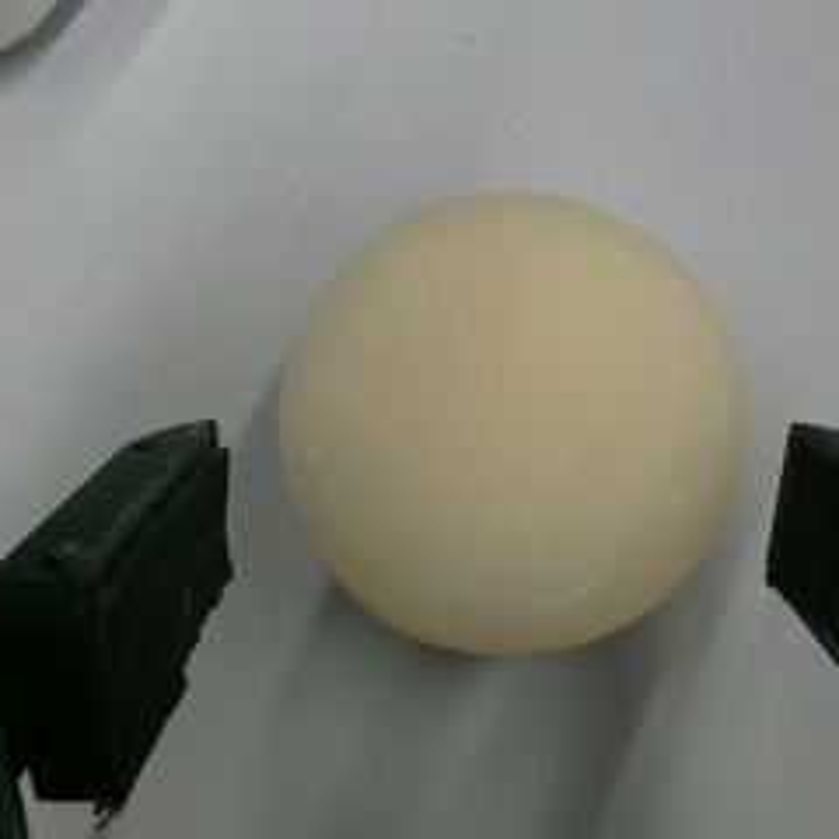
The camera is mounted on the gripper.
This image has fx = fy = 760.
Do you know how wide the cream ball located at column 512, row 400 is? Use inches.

Approximately 2.4 in.

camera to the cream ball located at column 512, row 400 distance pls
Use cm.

Approximately 9.9 cm.

